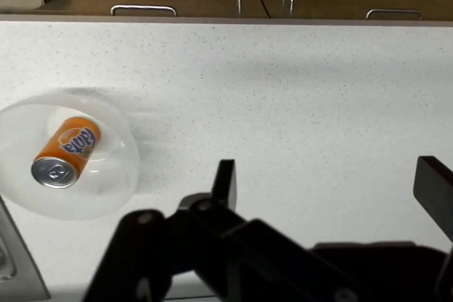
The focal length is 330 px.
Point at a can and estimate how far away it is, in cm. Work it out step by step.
Location: (59, 163)
Opposite edges: (50, 139), (85, 166)
Span in pixels = √((85 − 50)² + (166 − 139)²) = 44 px
True span ≈ 5.8 cm
Depth = focal length × true span ÷ span in pixels = 330 × 5.8 ÷ 44 = 43.5 cm
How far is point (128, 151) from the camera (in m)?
0.485
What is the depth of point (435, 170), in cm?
13.9
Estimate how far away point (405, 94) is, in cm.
54.7
